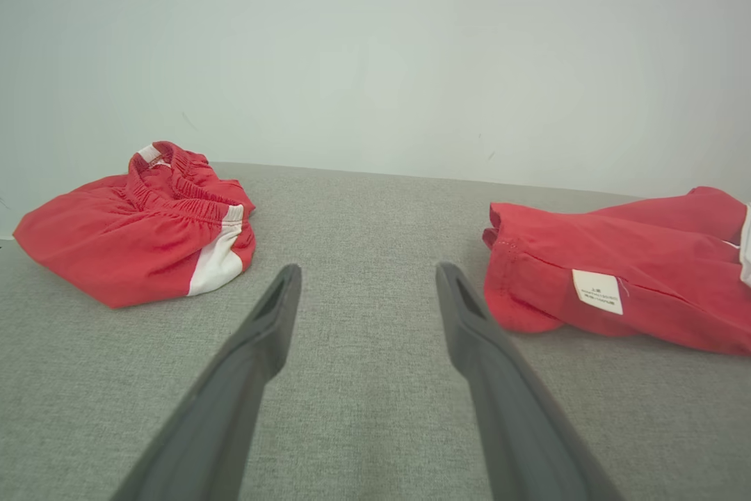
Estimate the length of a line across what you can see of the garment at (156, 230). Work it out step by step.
True size ≈ 15.9 cm
Opposite edges: (68, 281), (239, 184)
Apparent size = √((239 - 68)² + (281 - 184)²) = 197 px
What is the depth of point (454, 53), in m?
0.551
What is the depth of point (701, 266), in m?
0.252
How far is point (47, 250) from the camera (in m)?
0.228
